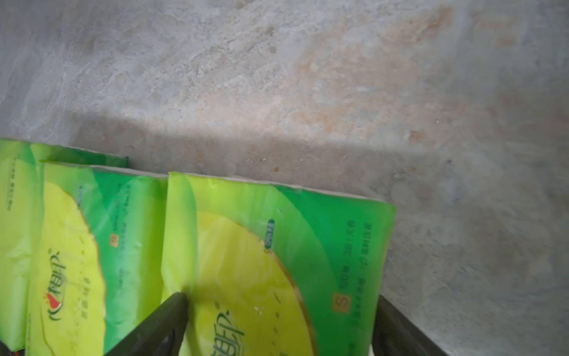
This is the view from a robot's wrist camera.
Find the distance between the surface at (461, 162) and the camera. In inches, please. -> 4.4 in
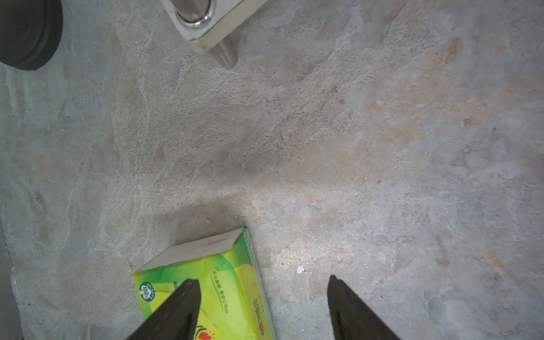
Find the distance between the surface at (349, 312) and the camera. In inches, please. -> 2.8 in
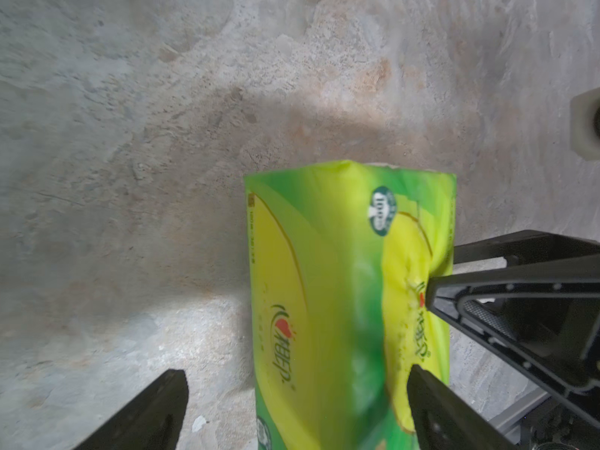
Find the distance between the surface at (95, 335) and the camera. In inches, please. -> 4.6 in
